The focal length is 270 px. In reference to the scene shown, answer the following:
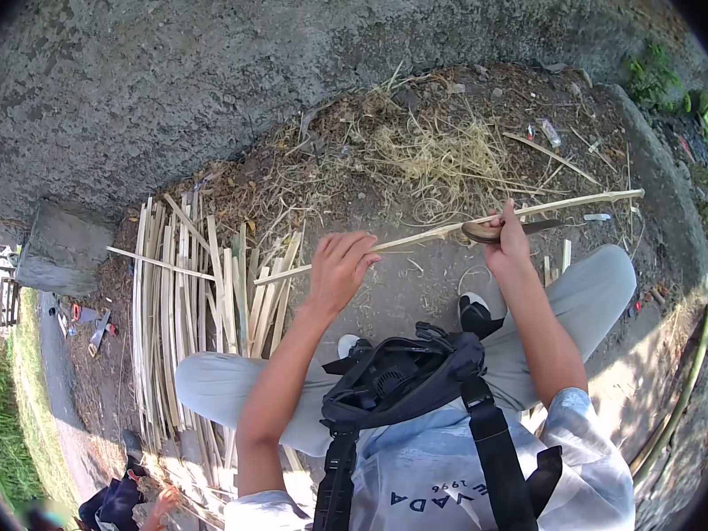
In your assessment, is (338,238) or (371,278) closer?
(338,238)

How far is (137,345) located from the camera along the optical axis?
92.9 centimetres

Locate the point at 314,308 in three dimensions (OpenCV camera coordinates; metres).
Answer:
(-0.059, 0.064, 0.401)

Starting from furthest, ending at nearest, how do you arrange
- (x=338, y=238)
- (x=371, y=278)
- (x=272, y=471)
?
(x=371, y=278) → (x=338, y=238) → (x=272, y=471)

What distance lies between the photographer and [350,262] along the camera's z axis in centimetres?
39.7

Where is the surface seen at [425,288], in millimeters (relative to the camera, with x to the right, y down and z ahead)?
(218, 69, 810)

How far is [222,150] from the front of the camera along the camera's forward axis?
39.21 inches

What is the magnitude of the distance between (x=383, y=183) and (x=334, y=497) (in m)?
0.84

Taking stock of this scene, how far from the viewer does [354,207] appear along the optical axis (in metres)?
0.90

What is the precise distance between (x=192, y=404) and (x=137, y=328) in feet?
3.03

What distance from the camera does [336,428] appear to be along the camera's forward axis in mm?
279

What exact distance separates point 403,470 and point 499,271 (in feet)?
0.96

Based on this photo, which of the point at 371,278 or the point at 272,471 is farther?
the point at 371,278

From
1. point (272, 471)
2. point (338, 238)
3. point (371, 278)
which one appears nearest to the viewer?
point (272, 471)

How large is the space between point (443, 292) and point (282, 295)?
1.718 ft

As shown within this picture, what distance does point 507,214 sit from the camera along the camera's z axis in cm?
37.9

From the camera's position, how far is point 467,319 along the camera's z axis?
72.2cm

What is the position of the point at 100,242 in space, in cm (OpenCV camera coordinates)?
(-135.8, -12.5, 99.0)

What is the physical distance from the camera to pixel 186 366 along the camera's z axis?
380mm

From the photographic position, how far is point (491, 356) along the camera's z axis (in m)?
0.41

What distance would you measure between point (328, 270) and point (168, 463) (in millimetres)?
1411

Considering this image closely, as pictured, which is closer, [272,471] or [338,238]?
[272,471]

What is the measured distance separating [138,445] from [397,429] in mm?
1485
